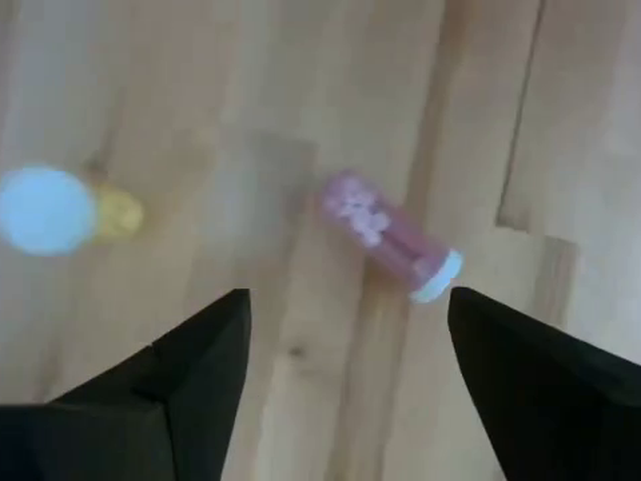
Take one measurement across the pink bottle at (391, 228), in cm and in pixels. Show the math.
Actual span ~ 2.4 cm
Opposite edges: (370, 256), (404, 213)
Span in pixels = sqrt((404 - 370)**2 + (256 - 213)**2) = 55 px
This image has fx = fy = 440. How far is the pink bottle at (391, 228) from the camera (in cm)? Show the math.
Depth = focal length * actual span / span in pixels = 440 * 2.4 / 55 = 19.2 cm
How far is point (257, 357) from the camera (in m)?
0.187
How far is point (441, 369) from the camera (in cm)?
19.3
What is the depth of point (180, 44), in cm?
18.0
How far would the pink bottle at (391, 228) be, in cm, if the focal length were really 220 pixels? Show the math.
Depth = focal length * actual span / span in pixels = 220 * 2.4 / 55 = 9.6 cm
